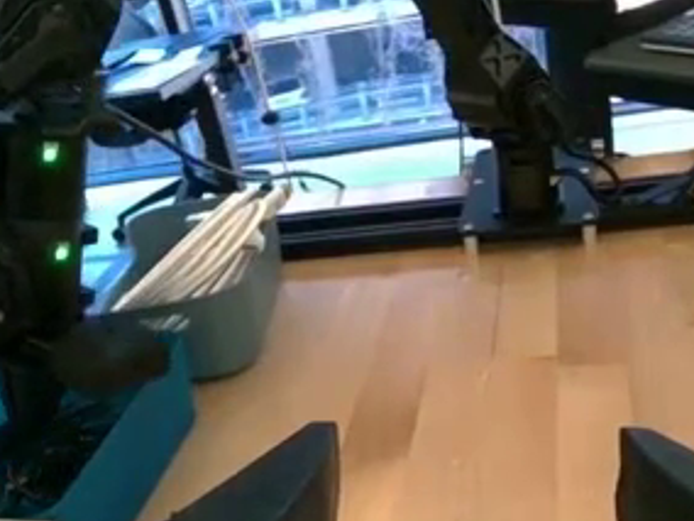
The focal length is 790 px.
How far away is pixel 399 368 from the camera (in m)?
0.584

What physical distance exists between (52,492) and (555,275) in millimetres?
415

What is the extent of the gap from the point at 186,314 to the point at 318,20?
9.912 feet

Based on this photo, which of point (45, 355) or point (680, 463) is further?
point (45, 355)

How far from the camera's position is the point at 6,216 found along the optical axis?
45.0cm

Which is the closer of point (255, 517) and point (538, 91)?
point (255, 517)

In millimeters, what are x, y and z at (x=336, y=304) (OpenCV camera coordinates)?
(-8, 39, 691)

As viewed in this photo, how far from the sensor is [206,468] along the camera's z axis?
20.86 inches

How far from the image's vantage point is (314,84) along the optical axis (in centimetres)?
352.3

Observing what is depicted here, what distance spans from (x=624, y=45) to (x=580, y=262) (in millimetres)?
420

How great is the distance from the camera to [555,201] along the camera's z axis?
2.350 ft

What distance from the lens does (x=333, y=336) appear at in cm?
64.5

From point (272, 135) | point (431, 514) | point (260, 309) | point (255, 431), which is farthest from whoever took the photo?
point (272, 135)

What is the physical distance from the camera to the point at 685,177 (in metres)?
0.692

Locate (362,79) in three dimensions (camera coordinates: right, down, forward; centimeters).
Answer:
(7.5, -77.1, 347.2)

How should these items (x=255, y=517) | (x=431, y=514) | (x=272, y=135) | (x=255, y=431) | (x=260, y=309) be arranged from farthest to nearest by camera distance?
1. (x=272, y=135)
2. (x=260, y=309)
3. (x=255, y=431)
4. (x=431, y=514)
5. (x=255, y=517)

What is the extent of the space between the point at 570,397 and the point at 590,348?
57mm

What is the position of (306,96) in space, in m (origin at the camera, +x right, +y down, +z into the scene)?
(-0.169, -0.711, 3.554)

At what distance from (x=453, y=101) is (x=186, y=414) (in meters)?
0.337

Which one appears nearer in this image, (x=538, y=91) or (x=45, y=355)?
(x=45, y=355)

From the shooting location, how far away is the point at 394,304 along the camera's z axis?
0.669 meters

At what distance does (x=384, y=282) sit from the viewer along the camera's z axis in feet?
2.326

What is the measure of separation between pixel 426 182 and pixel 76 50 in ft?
1.532
